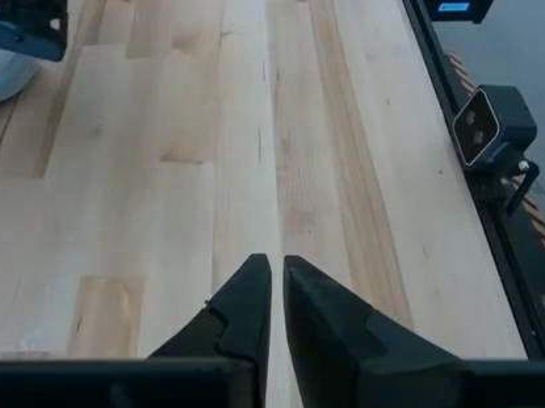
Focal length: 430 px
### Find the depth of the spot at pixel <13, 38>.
About 23.5 centimeters from the camera.

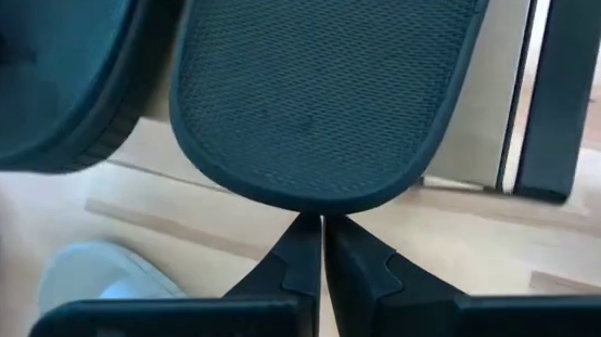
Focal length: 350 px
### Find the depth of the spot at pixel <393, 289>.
About 6.1 centimeters from the camera.

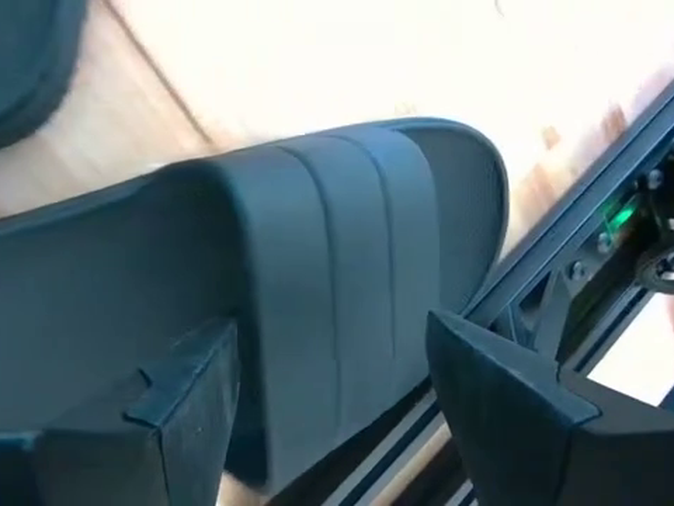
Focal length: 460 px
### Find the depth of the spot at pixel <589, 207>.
About 21.9 centimeters from the camera.

